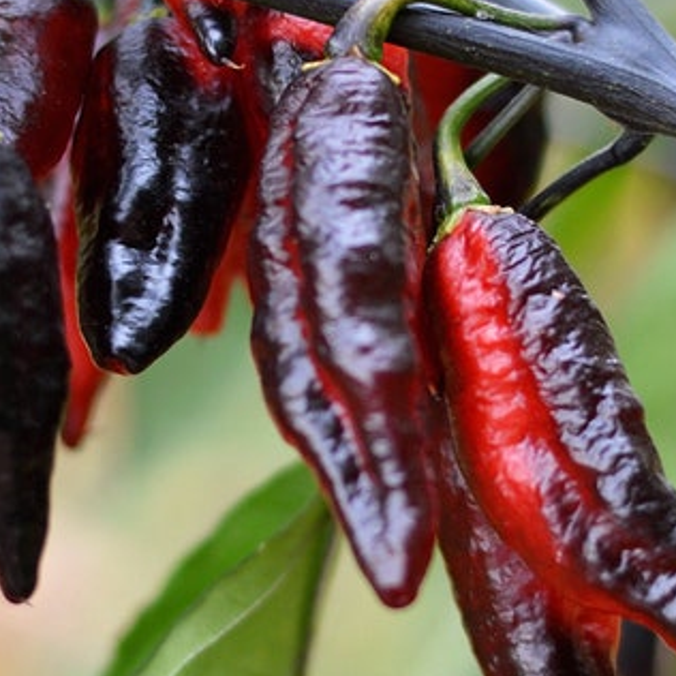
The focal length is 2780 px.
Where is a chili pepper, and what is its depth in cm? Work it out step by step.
Position in the image: (347, 309)
Edges: (321, 65), (390, 604)
Size in the image = √((390 - 321)² + (604 - 65)²) = 543 px
True size ≈ 4.9 cm
Distance from the camera = focal length · true size / size in the image = 2780 · 4.9 / 543 = 25.1 cm
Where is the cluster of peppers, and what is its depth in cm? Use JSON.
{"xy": [328, 255], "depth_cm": 24.9}
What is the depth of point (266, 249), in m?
0.255
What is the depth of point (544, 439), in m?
0.258
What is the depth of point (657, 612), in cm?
25.4
